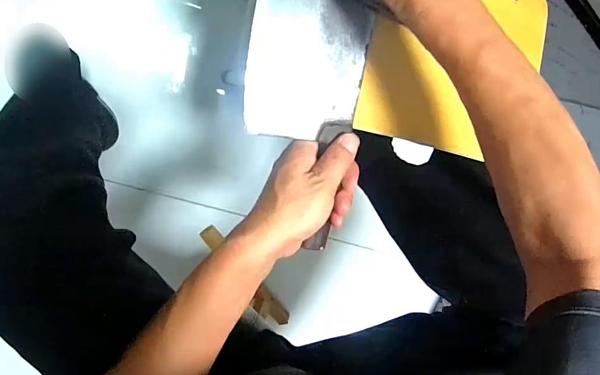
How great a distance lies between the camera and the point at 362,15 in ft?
1.095

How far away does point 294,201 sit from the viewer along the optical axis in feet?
1.026

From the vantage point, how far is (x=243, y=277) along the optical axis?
0.318 meters

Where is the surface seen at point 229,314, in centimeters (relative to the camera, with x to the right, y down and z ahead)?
(-6.2, 11.1, 32.5)

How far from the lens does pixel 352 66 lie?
0.346 m

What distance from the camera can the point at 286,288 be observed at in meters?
0.978

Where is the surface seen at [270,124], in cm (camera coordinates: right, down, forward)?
(-2.6, -5.5, 33.4)

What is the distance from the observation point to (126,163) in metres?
0.703

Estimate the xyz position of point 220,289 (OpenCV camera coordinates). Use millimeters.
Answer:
(-67, 85, 312)

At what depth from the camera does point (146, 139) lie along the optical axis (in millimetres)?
701

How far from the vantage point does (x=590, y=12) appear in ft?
1.382

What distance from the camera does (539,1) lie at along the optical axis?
0.407 m

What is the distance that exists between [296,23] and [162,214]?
1.863 feet
